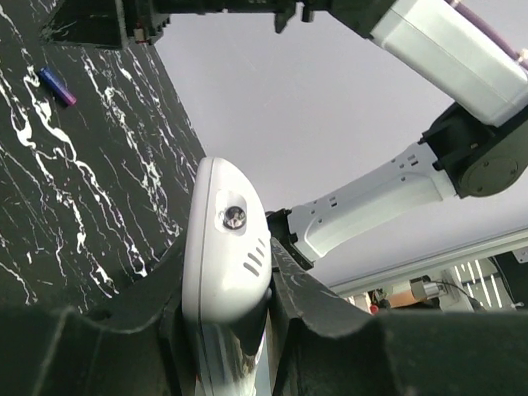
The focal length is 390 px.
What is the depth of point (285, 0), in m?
0.303
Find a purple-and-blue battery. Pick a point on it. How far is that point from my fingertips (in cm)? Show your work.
Where the fingertips would meet: pixel (232, 244), depth ≈ 14.9 cm
Purple-and-blue battery: pixel (46, 74), depth ≈ 38.0 cm
Forward = object depth - fingertip depth = 38.0 - 14.9 = 23.1 cm
Right of the fingertips ≈ -18.6 cm
Down from the fingertips ≈ -13.7 cm
Distance = √(forward² + right² + down²) = √(23.1² + (-18.6)² + (-13.7)²) = 32.7 cm
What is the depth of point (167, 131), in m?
0.631
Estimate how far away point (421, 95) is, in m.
0.732
